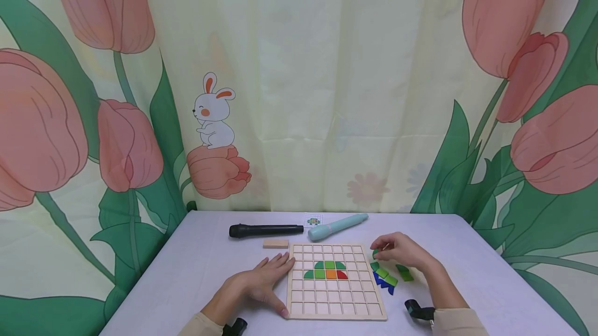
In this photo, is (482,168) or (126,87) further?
(482,168)

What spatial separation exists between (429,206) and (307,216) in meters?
0.445

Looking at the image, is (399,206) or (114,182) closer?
(114,182)

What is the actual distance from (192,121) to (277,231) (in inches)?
18.11

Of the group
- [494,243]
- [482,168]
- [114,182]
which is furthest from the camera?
[482,168]

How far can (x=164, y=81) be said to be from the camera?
2.073ft

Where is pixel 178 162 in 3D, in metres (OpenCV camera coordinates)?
(-0.411, -0.022, 0.763)

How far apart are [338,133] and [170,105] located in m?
0.523

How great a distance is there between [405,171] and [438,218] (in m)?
0.225

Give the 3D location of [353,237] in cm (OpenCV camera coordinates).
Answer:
(18.3, 24.3, 69.4)

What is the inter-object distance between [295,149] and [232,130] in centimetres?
21.1

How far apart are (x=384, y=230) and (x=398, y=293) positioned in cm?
22.1

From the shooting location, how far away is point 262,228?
0.702 m

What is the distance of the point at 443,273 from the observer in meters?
0.460

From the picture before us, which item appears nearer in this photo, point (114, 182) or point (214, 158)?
point (114, 182)

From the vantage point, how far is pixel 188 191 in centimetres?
82.1

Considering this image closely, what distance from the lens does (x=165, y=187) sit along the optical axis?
27.56 inches

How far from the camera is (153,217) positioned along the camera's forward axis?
2.206 ft

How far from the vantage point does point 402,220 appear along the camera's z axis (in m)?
0.759

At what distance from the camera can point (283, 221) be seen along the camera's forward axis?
74.8cm

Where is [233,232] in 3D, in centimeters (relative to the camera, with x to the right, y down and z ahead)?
(-20.0, 22.6, 69.4)

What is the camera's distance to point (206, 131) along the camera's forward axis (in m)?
0.670

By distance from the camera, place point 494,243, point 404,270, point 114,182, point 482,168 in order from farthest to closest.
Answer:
point 482,168 > point 494,243 > point 404,270 > point 114,182
